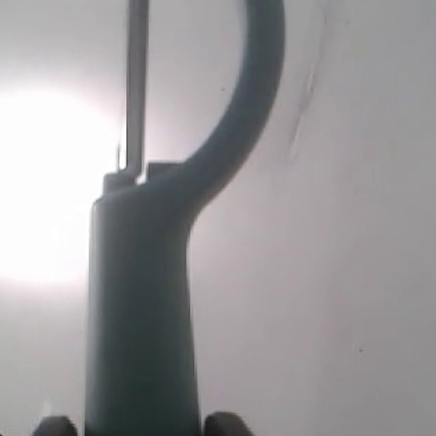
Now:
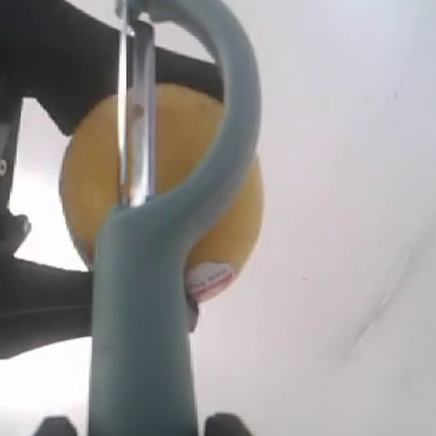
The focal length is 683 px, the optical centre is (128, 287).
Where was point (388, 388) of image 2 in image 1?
[336, 187]
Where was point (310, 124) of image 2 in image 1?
out of view
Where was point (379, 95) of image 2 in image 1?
out of view
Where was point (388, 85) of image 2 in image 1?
out of view
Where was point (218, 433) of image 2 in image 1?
on the gripper
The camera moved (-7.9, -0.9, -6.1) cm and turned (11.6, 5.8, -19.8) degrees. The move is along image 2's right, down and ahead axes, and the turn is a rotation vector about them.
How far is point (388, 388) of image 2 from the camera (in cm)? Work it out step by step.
Same point in image 1: (336, 187)
Lens distortion: small
Without the rotation = (336, 187) rotated by (-11.6, -5.8, 19.8) degrees = (261, 387)
Disparity in x = 261 − 388 = -127 px
Pixels from centre = 261 − 128 = 133 px
Depth = (focal length × move right − pixels from centre × move ahead) / disparity = (683 × (-7.9) − 133 × (-6.1)) / (-127) = (-5395.7 − (-811.3)) / (-127) = -4584.4 / (-127) = 36.1 cm
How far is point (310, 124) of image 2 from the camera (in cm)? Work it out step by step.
Same point in image 1: out of view, so can't triangulate
Estimated depth ≈ 50.0 cm
